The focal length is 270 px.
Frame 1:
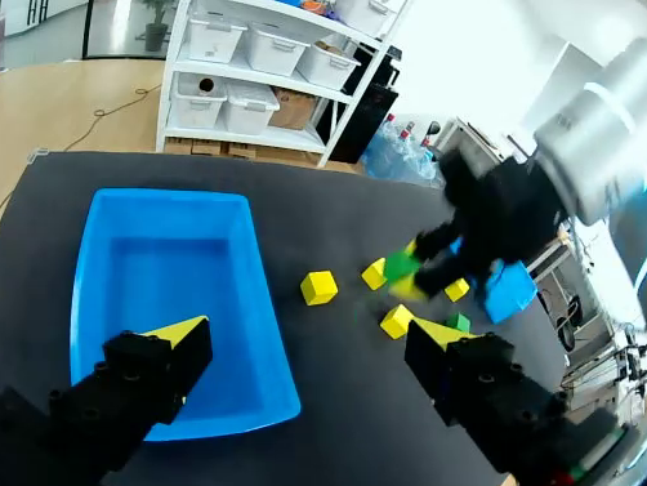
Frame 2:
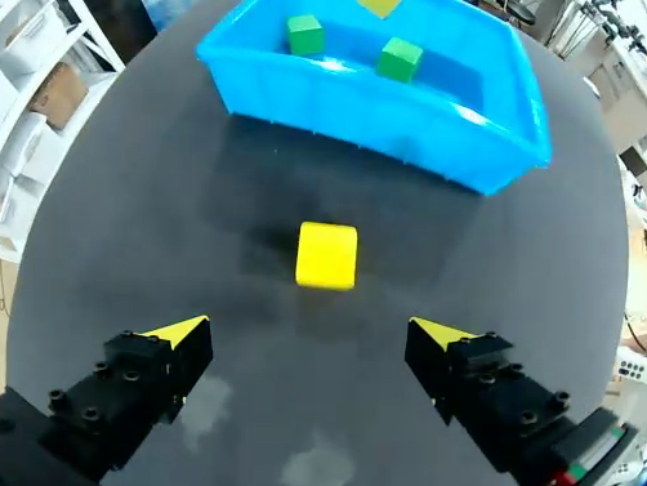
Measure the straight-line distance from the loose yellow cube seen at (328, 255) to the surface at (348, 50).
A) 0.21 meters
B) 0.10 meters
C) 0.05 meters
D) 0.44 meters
A

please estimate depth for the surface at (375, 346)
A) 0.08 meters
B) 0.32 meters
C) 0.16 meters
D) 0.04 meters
C

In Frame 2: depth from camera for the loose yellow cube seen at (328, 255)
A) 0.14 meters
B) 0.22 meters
A

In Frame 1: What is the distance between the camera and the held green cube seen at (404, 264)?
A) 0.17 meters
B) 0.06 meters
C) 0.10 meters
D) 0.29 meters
D

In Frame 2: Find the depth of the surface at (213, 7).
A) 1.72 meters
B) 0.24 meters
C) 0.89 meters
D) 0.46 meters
B

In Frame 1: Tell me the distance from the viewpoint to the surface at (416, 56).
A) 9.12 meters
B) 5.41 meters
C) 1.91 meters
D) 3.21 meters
C

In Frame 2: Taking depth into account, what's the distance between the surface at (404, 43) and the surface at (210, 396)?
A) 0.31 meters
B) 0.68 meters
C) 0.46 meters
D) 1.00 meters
A

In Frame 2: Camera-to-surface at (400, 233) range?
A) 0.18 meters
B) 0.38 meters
A

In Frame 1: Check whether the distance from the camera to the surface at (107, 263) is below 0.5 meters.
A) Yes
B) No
A

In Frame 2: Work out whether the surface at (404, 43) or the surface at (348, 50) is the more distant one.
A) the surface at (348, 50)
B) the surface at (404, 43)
A

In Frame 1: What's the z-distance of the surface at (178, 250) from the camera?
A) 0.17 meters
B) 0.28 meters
B

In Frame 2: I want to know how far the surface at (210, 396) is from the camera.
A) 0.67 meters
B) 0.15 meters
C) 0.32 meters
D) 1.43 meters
B

